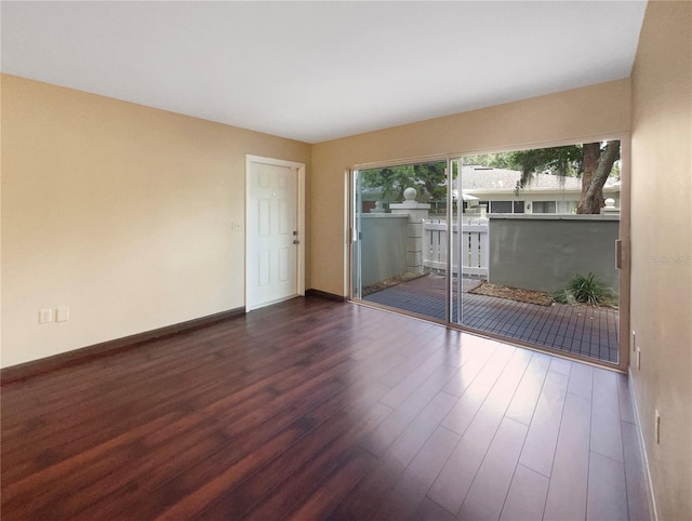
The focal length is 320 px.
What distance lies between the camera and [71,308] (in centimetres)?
292

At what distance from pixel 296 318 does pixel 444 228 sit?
219cm

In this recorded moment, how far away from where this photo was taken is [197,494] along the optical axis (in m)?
1.48

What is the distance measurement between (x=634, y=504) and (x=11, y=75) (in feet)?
16.0

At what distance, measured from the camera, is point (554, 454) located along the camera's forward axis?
1737 mm

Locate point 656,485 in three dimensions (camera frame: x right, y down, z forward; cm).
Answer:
(133, 96, 137)

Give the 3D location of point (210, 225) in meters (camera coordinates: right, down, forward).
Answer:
(-1.66, -0.43, 3.91)

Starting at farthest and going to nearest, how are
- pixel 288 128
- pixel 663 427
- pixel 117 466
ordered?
pixel 288 128
pixel 117 466
pixel 663 427

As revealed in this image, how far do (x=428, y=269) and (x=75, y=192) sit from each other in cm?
411

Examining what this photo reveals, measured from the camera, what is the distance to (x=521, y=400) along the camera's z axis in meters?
2.25

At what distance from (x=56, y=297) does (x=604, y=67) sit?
4.92 meters

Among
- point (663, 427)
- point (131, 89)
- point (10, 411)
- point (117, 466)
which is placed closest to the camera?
point (663, 427)

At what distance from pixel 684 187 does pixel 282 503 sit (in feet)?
6.59

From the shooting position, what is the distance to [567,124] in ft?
9.50

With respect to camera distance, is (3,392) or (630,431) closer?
(630,431)

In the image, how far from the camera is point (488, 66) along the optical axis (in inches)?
97.1

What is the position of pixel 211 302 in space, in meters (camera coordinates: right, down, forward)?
(-1.68, 0.52, 3.99)

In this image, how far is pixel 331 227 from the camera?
16.4 feet

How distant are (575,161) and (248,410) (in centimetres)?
481

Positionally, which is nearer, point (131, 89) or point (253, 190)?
point (131, 89)

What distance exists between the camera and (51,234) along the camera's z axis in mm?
2770

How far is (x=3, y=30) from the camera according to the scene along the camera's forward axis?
6.57 feet
